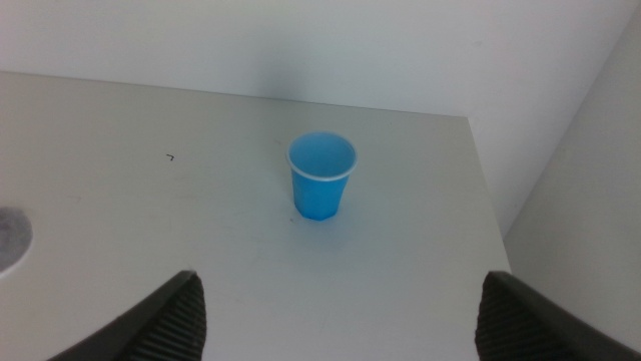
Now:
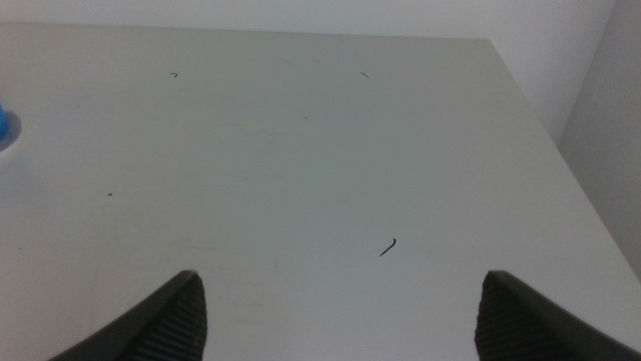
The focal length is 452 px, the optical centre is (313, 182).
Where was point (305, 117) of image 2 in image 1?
[295, 215]
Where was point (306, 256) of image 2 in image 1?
out of view
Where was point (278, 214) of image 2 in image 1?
[269, 339]
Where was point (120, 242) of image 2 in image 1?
out of view
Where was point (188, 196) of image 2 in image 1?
hidden
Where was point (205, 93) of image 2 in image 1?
[203, 180]
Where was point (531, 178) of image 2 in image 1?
hidden
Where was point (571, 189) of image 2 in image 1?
hidden
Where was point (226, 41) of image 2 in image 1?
[222, 105]
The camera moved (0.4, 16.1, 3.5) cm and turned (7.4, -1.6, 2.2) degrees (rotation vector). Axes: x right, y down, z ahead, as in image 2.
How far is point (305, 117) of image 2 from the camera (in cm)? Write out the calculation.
In image 1: (295, 215)
Lens distortion: small
Without the rotation = (295, 215) rotated by (-7.4, 1.6, -2.2) degrees = (310, 275)
Parallax in y = 275 - 117 = 158 px
Pixels from centre = 275 - 182 = 93 px
Depth = (focal length * move down - pixels from centre * move ahead) / parallax = (452 * 16.1 - 93 * 3.5) / 158 = (7277.2 - 325.5) / 158 = 6951.7 / 158 = 44.0 cm
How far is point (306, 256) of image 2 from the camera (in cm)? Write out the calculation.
In image 1: out of view, so can't triangulate
Depth by eye ~ 30.2 cm
